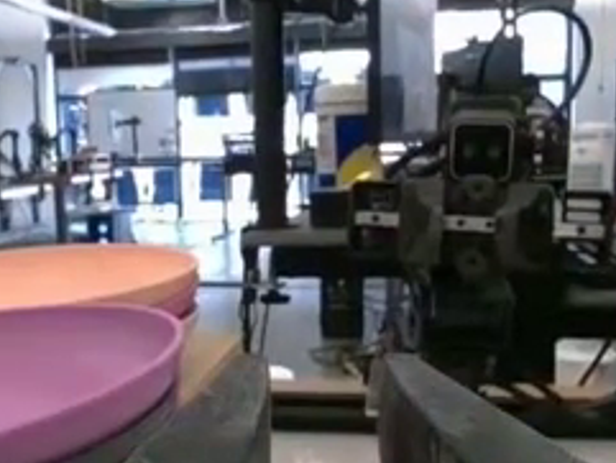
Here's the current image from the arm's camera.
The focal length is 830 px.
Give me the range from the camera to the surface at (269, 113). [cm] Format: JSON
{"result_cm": 118.7}
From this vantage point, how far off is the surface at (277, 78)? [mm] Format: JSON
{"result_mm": 1186}
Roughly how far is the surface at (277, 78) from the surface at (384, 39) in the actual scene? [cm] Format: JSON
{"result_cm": 19.2}
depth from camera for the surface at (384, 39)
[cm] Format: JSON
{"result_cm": 105.6}
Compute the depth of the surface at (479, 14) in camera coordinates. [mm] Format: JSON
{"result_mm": 5712}
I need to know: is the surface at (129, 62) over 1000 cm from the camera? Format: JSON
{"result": false}
